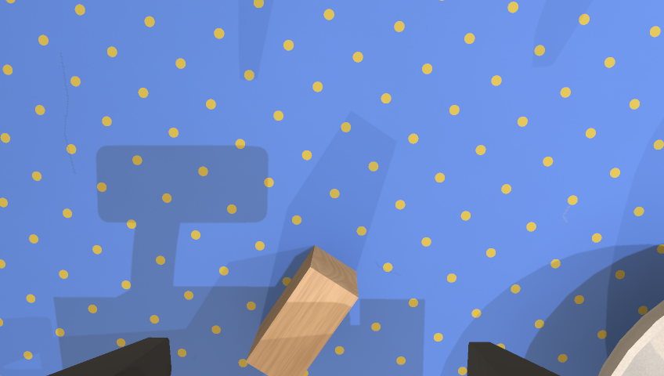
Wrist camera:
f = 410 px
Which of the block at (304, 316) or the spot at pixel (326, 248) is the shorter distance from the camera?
the block at (304, 316)
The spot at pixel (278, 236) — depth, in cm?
about 17.0 cm
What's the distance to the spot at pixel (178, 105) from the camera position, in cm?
about 16.2 cm
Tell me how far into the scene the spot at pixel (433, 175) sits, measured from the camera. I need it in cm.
about 16.4 cm
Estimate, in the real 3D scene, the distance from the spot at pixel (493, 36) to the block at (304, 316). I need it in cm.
about 12.4 cm
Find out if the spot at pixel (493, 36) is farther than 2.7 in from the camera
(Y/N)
Y
